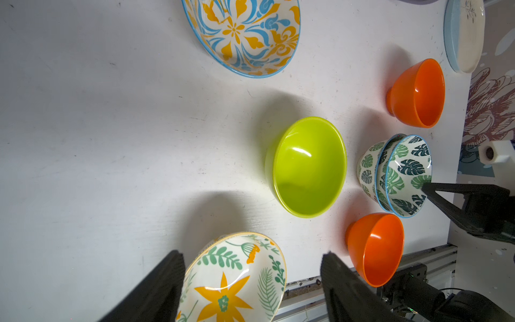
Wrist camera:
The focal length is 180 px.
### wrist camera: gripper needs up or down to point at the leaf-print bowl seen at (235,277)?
Down

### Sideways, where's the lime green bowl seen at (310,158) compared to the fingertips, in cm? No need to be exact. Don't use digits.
Eight centimetres right

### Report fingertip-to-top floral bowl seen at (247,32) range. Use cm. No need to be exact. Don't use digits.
Twenty-three centimetres

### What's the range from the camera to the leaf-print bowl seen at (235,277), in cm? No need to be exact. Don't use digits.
Twenty-four centimetres

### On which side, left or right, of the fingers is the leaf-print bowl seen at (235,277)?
Left

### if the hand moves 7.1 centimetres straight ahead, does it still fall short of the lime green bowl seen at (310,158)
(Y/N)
Y

